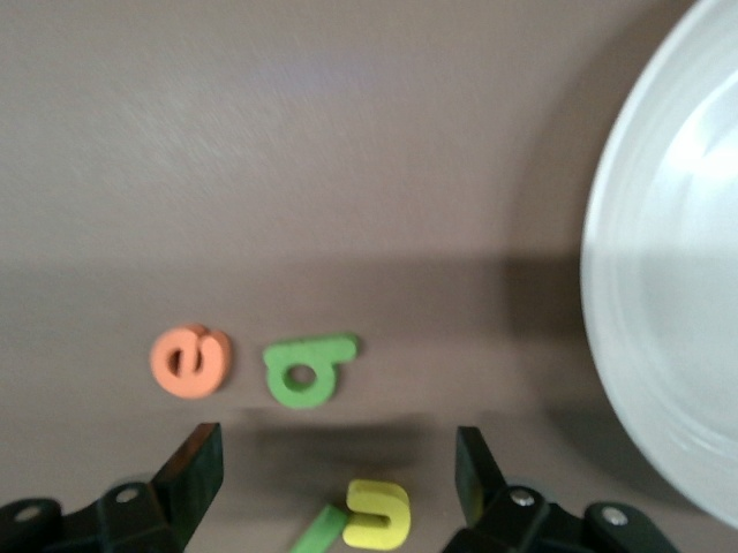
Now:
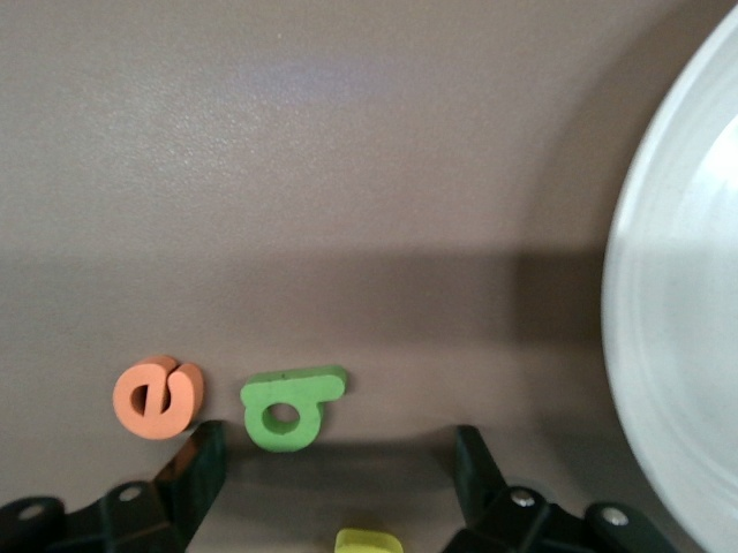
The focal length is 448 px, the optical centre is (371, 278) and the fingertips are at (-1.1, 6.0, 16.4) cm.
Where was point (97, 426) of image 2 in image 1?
[135, 390]
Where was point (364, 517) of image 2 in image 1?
[374, 469]
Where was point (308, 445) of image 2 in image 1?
[325, 401]
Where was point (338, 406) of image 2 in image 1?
[350, 367]
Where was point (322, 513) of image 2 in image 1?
[335, 467]
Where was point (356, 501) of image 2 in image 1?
[367, 457]
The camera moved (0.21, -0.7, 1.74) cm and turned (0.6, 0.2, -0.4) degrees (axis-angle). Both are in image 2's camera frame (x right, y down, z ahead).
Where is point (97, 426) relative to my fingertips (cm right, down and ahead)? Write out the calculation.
Same point in image 1: (135, 390)
Lens distortion: small
With the camera's turn undone = (135, 390) rotated by (-0.6, -0.2, 0.4) degrees = (132, 394)
Disparity in x = 132 - 97 = 35 px
Pixels from centre = 132 - 371 = -239 px
Depth = (focal length * move right - pixels from centre * move ahead) / disparity = (448 * 0.21 - (-239) * 1.74) / 35 = (94.08 - (-415.86)) / 35 = 509.94 / 35 = 14.6 cm
Right of the camera: about -9.1 cm
Down from the camera: about 4.9 cm
From the fingertips = (right, down, depth) - fingertips = (-9.1, 4.9, 14.6) - (-1.1, 6.0, 16.4) = (-8.0, -1.1, -1.8) cm
If I closed now, would that point be between the fingertips? no
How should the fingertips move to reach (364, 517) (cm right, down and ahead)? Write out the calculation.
Same point in image 1: (374, 469)
Lens distortion: small
With the camera's turn undone = (374, 469) rotated by (-0.6, -0.2, 0.4) degrees = (371, 475)
Disparity in y = 475 - 517 = -42 px
Pixels from centre = 475 - 278 = 197 px
Depth = (focal length * move down - pixels from centre * move ahead) / disparity = (448 * (-0.7) - 197 * 1.74) / (-42) = (-313.6 - 342.78) / (-42) = -656.38 / (-42) = 15.6 cm
Right of the camera = (x - centre x) * depth / focal length = (364 - 371) * 15.6 / 448 = -0.2 cm
Down from the camera = (y - centre y) * depth / focal length = (517 - 278) * 15.6 / 448 = 8.3 cm
From the fingertips = (right, down, depth) - fingertips = (-0.2, 8.3, 15.6) - (-1.1, 6.0, 16.4) = (0.9, 2.3, -0.8) cm
If I closed now, would that point be between the fingertips? no
